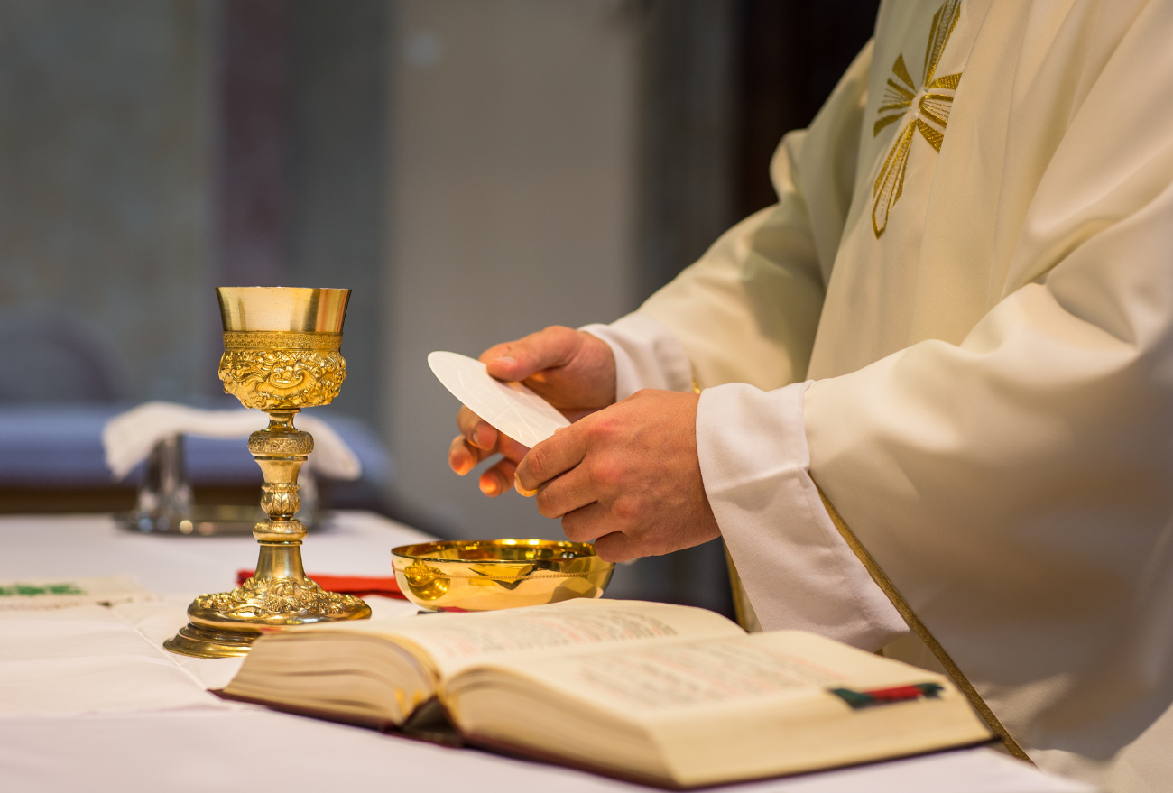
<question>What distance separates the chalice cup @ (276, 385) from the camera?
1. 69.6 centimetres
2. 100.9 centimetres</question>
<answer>2.</answer>
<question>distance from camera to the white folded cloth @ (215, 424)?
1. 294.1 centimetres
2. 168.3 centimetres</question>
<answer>2.</answer>
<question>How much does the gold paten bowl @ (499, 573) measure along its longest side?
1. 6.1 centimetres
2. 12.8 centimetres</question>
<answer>2.</answer>
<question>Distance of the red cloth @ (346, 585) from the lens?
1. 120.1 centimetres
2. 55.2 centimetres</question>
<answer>1.</answer>
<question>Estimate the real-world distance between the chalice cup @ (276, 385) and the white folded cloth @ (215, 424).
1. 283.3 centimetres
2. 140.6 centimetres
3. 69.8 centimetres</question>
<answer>3.</answer>
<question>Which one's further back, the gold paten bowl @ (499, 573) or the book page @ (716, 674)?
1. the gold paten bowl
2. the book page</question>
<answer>1.</answer>
